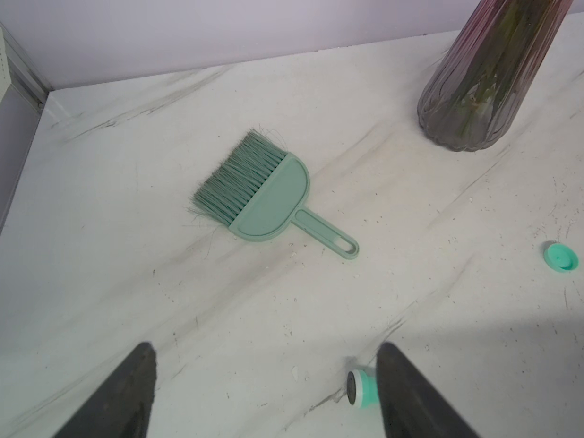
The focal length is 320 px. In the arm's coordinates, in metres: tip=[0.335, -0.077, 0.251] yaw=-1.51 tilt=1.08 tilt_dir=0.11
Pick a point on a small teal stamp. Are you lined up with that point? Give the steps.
Small teal stamp: pixel (362, 387)
Spot straight below the gripper: (295, 398)
Error right in the picture ≈ 0.056 m
Error up in the picture ≈ 0.006 m
Picture right, in the arm's axes = (cos(yaw), sin(yaw)) = (cos(-1.51), sin(-1.51)) = (0.061, -0.998)
Picture up, in the arm's axes = (-sin(yaw), cos(yaw)) = (0.998, 0.061)
Move = error right × picture right + error up × picture up = 0.056 × (0.061, -0.998) + 0.006 × (0.998, 0.061) = (0.009, -0.056) m
Target = tip + move = (0.335, -0.077) + (0.009, -0.056) = (0.344, -0.133) m
Length of the move = √(0.009² + (-0.056)²) = 0.057 m
Lined up (within 0.02 m)? 0.057 ≥ 0.02, so no
